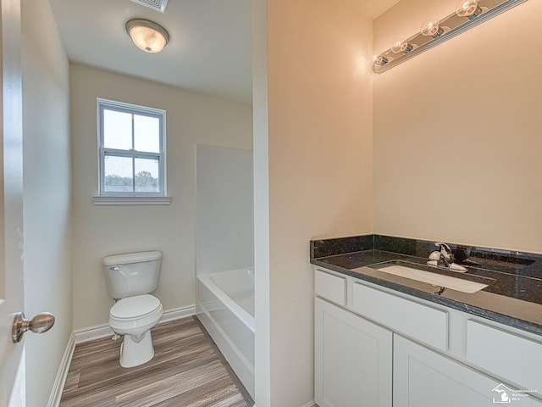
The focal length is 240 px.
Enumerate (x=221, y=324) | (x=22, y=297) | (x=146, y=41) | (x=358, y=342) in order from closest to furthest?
(x=22, y=297), (x=358, y=342), (x=146, y=41), (x=221, y=324)

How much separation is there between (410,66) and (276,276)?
1525 millimetres

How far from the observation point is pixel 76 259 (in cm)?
214

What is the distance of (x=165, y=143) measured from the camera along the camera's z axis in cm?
251

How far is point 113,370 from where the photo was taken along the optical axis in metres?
1.83

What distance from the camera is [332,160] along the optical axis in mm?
1504

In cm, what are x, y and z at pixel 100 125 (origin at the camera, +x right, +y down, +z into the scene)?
(-158, -72, 226)

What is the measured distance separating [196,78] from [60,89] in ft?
3.49

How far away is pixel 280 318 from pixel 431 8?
1.95 metres

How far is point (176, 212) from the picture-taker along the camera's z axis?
101 inches

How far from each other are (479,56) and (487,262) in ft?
3.40

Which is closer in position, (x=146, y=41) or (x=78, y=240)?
(x=146, y=41)

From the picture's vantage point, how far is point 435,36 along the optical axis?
131 cm

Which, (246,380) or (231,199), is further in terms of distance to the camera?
(231,199)

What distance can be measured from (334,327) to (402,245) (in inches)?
27.5

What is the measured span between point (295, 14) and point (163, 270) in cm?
243

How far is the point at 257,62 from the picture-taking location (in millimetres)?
1312

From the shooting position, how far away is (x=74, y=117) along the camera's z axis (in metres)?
2.11

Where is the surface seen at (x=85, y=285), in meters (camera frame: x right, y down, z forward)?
(-1.67, 0.73, 2.19)

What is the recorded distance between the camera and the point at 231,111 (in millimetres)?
2883

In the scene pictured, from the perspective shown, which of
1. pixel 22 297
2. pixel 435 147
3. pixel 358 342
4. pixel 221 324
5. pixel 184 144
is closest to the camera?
pixel 22 297

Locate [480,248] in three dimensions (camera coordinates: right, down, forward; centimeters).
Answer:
(107, 23, 124)

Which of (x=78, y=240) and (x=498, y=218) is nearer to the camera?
(x=498, y=218)
